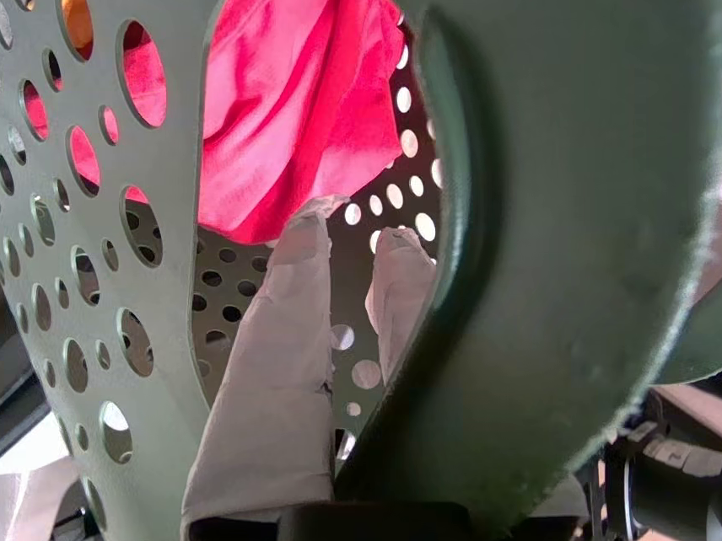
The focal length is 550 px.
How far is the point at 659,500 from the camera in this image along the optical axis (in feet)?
1.682

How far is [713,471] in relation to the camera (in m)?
0.486

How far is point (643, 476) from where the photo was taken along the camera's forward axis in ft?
1.736

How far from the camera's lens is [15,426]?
0.318 m

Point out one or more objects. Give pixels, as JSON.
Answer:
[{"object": "handle band", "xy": [520, 293]}]
